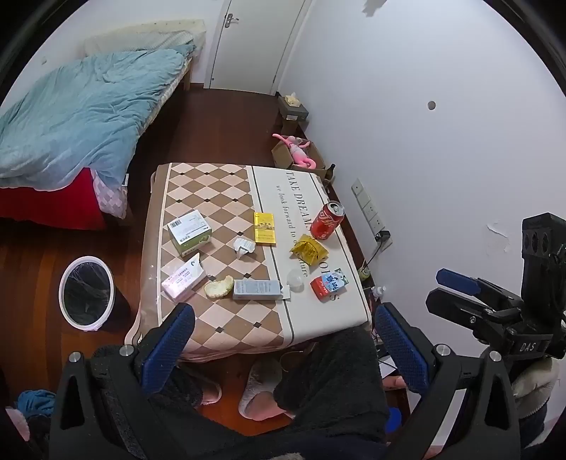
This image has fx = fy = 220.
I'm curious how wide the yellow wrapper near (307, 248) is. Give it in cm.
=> 8.0 cm
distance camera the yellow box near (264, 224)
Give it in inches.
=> 23.4 in
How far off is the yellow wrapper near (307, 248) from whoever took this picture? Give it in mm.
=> 561 mm
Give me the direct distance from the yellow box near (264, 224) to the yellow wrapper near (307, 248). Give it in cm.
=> 13.6 cm
